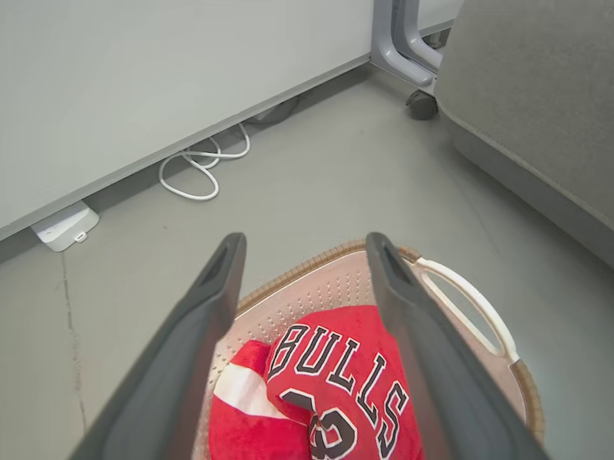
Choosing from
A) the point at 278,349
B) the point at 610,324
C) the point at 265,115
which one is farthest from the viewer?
the point at 265,115

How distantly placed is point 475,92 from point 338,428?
17.24 inches

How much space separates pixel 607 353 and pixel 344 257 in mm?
374

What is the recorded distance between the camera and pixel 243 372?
13.21 inches

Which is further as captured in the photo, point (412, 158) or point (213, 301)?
point (412, 158)

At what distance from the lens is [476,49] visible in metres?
0.39

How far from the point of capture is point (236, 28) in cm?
48.4

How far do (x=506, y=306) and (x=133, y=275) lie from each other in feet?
1.87

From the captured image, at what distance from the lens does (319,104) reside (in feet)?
2.33

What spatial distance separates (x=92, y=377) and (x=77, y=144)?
344mm

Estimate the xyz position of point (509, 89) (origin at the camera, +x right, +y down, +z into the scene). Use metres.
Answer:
(0.251, -0.174, 0.367)

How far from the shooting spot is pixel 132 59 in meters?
0.44

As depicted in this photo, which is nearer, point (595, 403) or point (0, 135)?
point (595, 403)

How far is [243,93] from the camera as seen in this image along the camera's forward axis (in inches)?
22.44

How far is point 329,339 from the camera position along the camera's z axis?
0.33 metres

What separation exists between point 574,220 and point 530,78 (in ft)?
0.64

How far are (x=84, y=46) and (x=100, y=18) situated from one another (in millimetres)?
43

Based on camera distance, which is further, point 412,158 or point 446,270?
point 412,158

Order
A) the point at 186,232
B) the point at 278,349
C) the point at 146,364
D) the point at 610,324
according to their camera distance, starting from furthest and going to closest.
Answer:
1. the point at 186,232
2. the point at 610,324
3. the point at 278,349
4. the point at 146,364

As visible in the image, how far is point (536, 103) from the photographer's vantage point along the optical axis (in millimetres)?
347

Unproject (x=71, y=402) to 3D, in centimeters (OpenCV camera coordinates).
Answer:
(-31.7, 23.3, 42.2)

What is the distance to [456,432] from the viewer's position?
0.162 ft

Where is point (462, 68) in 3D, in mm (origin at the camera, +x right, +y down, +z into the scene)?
(218, -226, 418)
